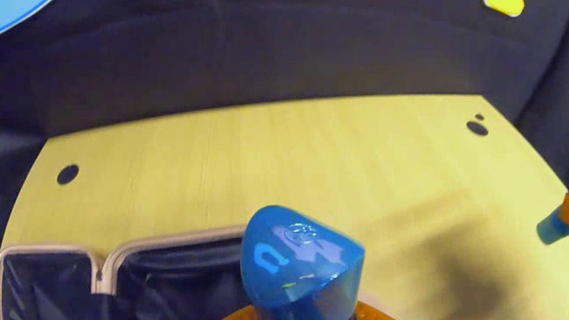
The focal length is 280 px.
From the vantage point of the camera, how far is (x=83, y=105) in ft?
1.39

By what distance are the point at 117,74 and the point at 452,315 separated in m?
0.63

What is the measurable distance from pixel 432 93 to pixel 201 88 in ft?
1.60

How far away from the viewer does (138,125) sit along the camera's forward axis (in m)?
0.51

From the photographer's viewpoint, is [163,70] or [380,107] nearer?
[163,70]

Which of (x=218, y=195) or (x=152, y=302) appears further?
(x=218, y=195)

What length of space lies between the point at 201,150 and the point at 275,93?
17.5 centimetres

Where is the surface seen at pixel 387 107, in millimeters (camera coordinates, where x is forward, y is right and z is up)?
(533, 209, 124)

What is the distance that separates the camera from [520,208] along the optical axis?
1.137 feet

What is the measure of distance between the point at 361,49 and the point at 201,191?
14.52 inches

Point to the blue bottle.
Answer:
(301, 298)

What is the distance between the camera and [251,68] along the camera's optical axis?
17.11 inches

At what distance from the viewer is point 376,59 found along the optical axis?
45.3 centimetres

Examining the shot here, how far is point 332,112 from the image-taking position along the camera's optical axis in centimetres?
52.0

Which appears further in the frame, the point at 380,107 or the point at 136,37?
the point at 380,107

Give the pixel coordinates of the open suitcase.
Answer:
(49,307)

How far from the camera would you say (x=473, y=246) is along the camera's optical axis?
312mm

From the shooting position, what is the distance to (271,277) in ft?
0.25

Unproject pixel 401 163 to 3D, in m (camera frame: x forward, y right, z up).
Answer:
(0.427, 0.191, -0.005)
